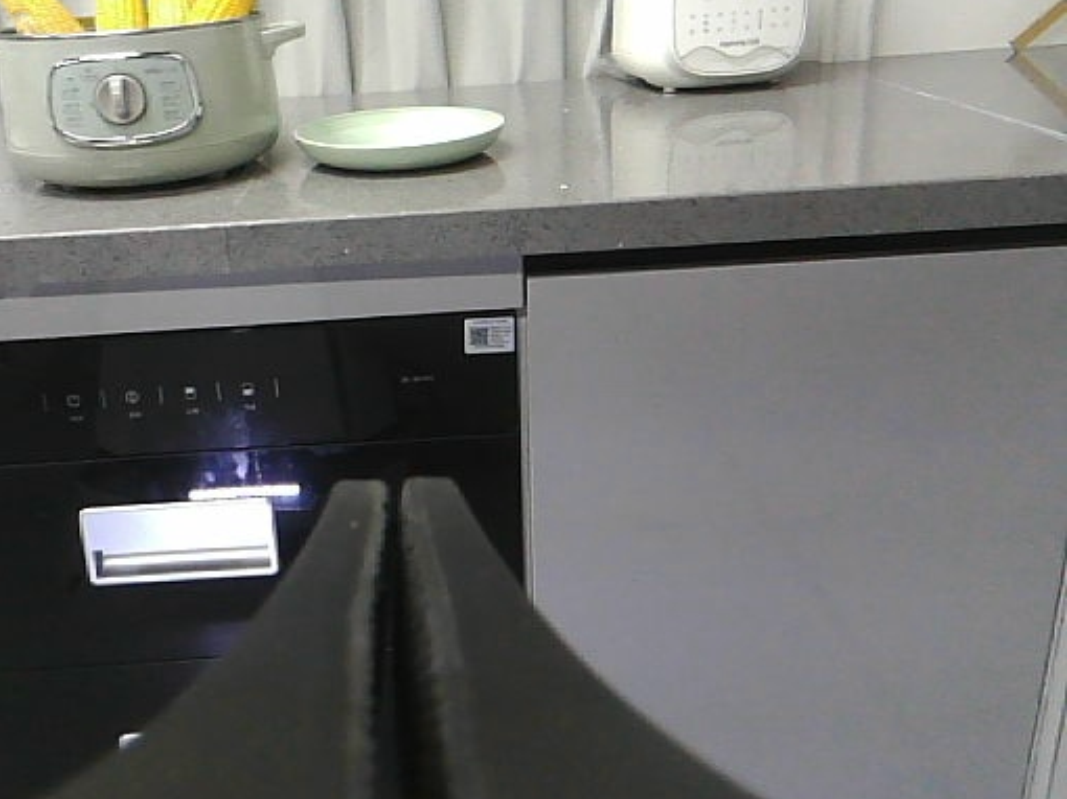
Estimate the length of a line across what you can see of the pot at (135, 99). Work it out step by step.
Physical span ≈ 12.3 cm
Edge pixels: (131, 32), (141, 182)
Span in pixels = √((141 − 131)² + (182 − 32)²) = 150 px
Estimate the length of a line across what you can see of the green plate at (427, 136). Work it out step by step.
Physical span ≈ 17.7 cm
Edge pixels: (301, 145), (499, 131)
Span in pixels = √((499 − 301)² + (145 − 131)²) = 198 px
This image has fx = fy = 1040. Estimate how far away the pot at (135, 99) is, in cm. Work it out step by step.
Depth = focal length × physical span ÷ span in pixels = 1040 × 12.3 ÷ 150 = 85.3 cm
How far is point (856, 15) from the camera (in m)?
1.345
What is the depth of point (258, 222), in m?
0.793
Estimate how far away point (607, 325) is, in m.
0.828
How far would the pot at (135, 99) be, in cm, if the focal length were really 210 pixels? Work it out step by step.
Depth = focal length × physical span ÷ span in pixels = 210 × 12.3 ÷ 150 = 17.2 cm
